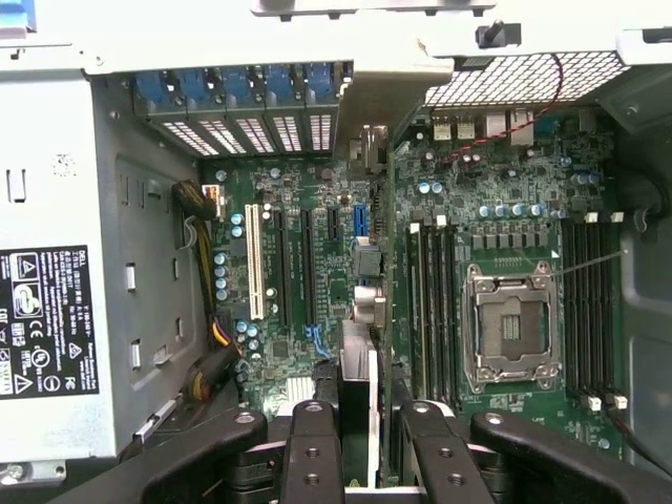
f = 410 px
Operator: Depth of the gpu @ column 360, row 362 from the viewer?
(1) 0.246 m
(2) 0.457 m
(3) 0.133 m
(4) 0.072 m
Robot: 3
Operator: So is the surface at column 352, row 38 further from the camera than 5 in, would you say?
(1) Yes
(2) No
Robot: 1
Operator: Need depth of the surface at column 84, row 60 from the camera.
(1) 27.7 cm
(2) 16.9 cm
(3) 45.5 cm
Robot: 2
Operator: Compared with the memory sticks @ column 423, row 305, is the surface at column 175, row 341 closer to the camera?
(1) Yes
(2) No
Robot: 1
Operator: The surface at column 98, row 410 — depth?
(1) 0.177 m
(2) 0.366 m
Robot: 1
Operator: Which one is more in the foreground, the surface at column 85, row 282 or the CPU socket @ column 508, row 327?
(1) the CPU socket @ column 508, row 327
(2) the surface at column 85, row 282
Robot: 2
